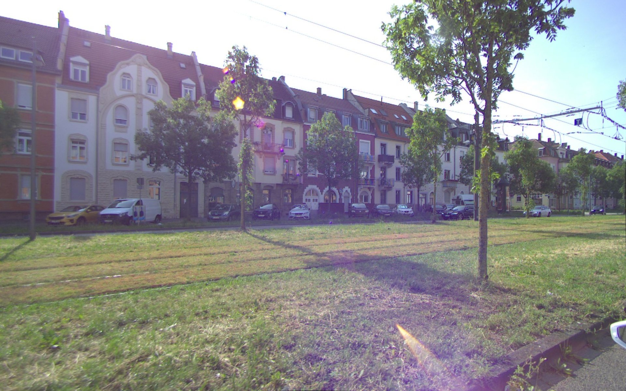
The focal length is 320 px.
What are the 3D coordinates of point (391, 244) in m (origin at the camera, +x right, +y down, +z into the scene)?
(2.46, 1.46, 10.39)

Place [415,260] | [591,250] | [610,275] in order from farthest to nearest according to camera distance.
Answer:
[591,250] > [415,260] > [610,275]

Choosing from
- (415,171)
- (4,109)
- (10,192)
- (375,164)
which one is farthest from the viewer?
(375,164)

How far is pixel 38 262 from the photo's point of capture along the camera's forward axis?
23.6ft

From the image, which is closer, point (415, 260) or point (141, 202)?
point (415, 260)

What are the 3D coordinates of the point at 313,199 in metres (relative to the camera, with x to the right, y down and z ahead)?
(-0.23, 0.15, 41.12)

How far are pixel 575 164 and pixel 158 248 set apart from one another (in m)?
42.8

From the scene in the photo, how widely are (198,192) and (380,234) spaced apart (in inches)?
970

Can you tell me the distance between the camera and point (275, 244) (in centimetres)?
1036

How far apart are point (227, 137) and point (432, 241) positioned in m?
19.4

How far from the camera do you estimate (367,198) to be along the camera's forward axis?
4591cm

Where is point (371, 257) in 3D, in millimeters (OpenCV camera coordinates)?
(1470, 1486, 8374)

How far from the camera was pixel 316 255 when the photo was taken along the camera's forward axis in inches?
327

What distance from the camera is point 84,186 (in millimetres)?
28039

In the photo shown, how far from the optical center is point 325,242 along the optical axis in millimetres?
10666

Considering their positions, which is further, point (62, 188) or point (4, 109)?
point (62, 188)

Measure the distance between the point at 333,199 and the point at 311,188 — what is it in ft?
10.8

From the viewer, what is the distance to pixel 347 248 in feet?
32.2

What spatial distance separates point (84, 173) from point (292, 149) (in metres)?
21.0

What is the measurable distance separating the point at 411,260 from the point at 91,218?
19.0 metres

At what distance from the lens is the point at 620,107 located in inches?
532

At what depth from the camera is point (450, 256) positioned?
313 inches

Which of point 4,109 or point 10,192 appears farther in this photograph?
point 10,192
